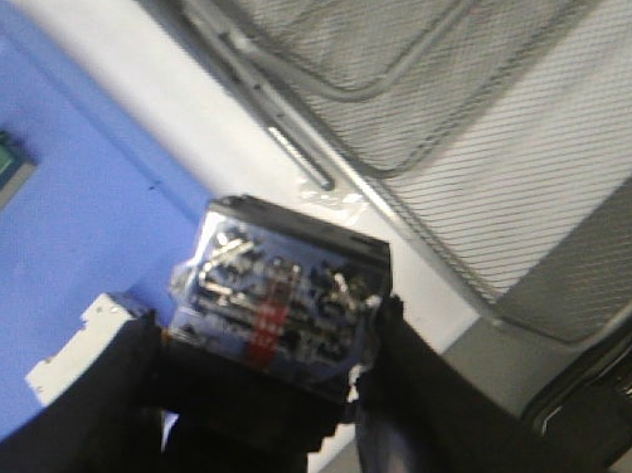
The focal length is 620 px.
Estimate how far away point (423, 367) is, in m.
0.094
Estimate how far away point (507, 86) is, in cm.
38.1
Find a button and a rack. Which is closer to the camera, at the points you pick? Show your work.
Button: at (280, 302), depth ~ 10.5 cm
Rack: at (462, 94), depth ~ 38.8 cm
Depths: 10.5 < 38.8
Closer to the camera: button
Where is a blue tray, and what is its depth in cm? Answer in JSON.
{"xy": [73, 195], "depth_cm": 43.2}
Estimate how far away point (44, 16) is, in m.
0.455
